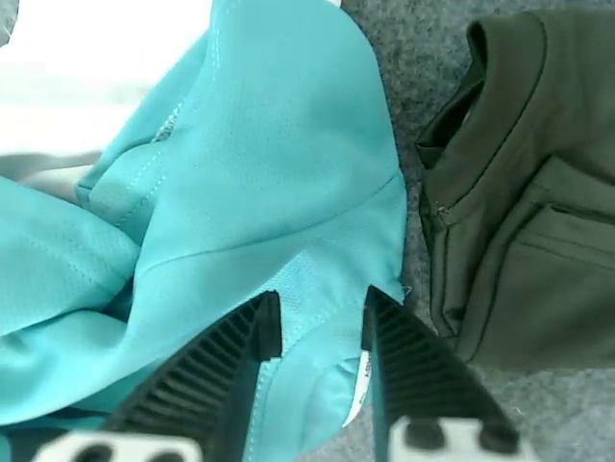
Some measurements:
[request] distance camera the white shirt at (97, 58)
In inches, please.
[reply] 6.0 inches
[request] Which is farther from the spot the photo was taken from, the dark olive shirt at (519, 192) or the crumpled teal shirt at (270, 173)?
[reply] The dark olive shirt
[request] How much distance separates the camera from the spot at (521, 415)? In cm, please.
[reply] 20.9 centimetres
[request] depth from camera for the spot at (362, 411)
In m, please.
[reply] 0.209 metres
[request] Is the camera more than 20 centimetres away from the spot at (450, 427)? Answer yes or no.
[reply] No
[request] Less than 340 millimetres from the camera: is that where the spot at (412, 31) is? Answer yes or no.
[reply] Yes
